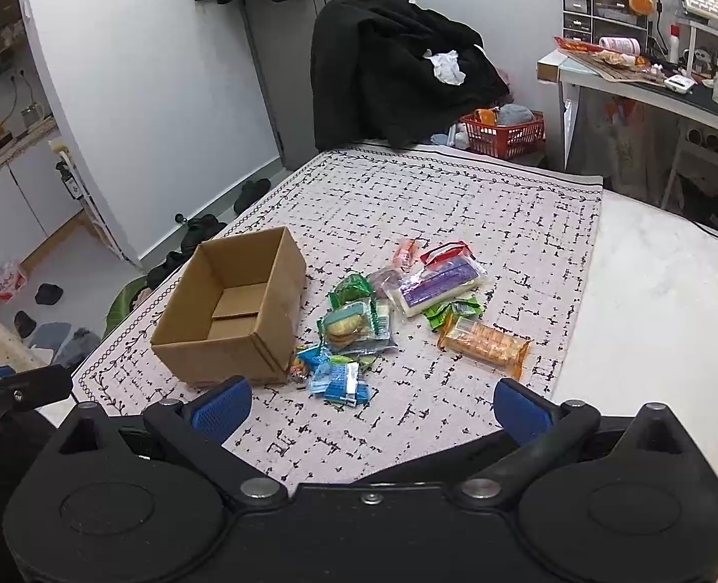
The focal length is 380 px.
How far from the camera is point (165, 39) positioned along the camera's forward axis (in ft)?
3.735

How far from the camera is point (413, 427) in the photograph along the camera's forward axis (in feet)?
1.204

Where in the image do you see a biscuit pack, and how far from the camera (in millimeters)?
(353, 328), 431 millimeters

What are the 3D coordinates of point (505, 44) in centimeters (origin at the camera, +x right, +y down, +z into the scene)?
(42.7, -73.1, 87.5)

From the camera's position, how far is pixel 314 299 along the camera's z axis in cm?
54.2

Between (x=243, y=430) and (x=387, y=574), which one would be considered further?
(x=243, y=430)

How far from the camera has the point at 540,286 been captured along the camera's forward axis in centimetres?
46.5

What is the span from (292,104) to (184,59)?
563mm

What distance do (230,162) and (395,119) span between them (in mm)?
1170

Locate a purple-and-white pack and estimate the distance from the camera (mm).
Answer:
(439, 282), 464 mm

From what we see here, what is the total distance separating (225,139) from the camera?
1.599 meters

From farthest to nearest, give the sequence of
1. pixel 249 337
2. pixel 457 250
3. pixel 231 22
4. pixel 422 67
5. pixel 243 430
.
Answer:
pixel 231 22
pixel 422 67
pixel 457 250
pixel 243 430
pixel 249 337

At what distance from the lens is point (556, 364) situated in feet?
1.254

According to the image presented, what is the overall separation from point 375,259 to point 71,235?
248.4 centimetres

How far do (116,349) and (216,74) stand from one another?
4.585 feet

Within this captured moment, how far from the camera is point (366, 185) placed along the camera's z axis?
2.375 feet

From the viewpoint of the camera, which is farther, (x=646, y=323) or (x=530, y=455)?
(x=646, y=323)

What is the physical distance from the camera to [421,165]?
0.738m

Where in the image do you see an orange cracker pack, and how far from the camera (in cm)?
[485,343], 39.5 cm

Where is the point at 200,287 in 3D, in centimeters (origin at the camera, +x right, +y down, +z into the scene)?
(-23.8, -0.6, 53.1)
